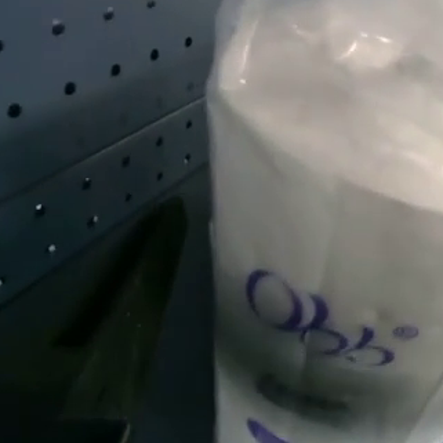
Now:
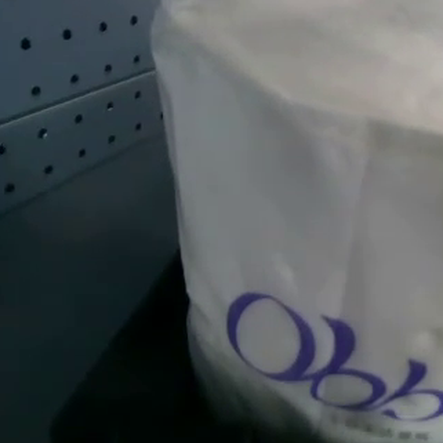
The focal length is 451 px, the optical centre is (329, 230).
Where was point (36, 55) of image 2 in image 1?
[125, 82]
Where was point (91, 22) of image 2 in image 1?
[178, 39]
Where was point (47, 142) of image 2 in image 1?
[130, 171]
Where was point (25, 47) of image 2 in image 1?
[115, 73]
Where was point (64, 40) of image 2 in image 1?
[152, 62]
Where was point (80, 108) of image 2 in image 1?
[162, 131]
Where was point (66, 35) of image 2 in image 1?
[154, 55]
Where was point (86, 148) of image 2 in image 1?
[165, 172]
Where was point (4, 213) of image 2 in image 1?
[88, 249]
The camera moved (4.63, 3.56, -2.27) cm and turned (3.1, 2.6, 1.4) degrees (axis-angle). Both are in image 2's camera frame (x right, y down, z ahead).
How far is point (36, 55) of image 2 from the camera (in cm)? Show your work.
Same point in image 1: (125, 82)
Lens distortion: small
Corrected for the turn = (125, 82) rotated by (-3.1, -2.6, -1.4) degrees = (100, 111)
Shift in x = 100 - 36 = 64 px
Pixels from centre = 100 - 329 = -229 px
Depth = (focal length · move right - pixels from centre · move ahead) / shift = (451 · 4.63 - (-229) · (-2.27)) / 64 = (2088.13 - 519.83) / 64 = 1568.3 / 64 = 24.5 cm
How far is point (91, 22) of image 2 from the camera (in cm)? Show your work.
Same point in image 1: (178, 39)
Lens distortion: small
Corrected for the turn = (178, 39) rotated by (-3.1, -2.6, -1.4) degrees = (154, 68)
Shift in x = 154 - 91 = 63 px
Pixels from centre = 154 - 329 = -175 px
Depth = (focal length · move right - pixels from centre · move ahead) / shift = (451 · 4.63 - (-175) · (-2.27)) / 63 = (2088.13 - 397.25) / 63 = 1690.88 / 63 = 26.8 cm
